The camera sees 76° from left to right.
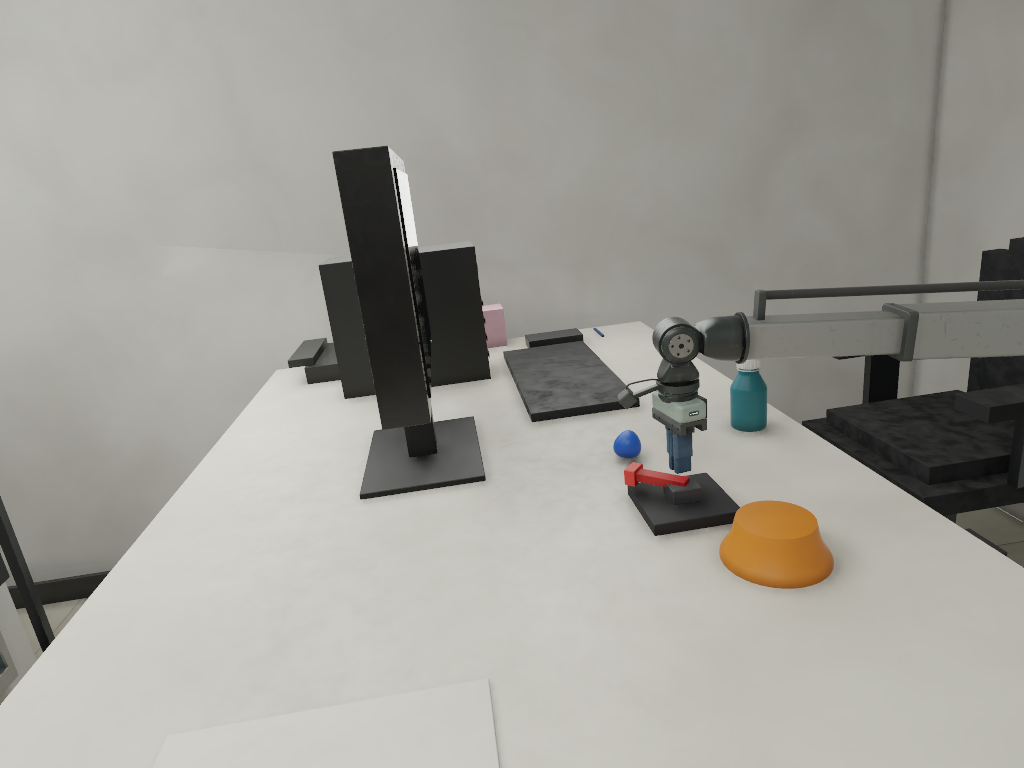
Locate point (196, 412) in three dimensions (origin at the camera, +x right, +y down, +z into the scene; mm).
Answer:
(-1162, 105, 2400)

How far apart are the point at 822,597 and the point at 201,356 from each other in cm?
217.2

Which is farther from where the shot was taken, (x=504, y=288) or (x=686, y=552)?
(x=504, y=288)

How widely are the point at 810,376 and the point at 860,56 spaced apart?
3.889 ft

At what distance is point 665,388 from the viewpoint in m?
1.05

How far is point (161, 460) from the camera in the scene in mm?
2436

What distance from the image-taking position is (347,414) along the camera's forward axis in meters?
1.72

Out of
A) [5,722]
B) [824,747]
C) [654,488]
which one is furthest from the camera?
[654,488]

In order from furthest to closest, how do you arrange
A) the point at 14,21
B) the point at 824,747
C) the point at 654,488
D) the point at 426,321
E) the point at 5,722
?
the point at 14,21, the point at 426,321, the point at 654,488, the point at 5,722, the point at 824,747

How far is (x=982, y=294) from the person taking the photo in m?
1.95

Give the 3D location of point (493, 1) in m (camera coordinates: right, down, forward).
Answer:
(-0.060, -1.249, 2.128)

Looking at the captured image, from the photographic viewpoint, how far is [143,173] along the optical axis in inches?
84.64

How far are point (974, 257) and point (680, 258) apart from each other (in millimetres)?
1028

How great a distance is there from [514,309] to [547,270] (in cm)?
18.8

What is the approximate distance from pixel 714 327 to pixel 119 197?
2.05 m

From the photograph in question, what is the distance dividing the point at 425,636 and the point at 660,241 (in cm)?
192.1

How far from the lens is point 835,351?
102.4 cm

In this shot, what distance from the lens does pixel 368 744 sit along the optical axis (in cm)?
67.9

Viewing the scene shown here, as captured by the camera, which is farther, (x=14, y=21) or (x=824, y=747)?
(x=14, y=21)

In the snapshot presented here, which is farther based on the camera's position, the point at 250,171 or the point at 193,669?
the point at 250,171

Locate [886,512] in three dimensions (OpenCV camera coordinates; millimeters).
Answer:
(573, 197, 997)

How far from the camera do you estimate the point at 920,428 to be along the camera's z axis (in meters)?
1.82

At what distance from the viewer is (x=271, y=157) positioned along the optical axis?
2183 millimetres
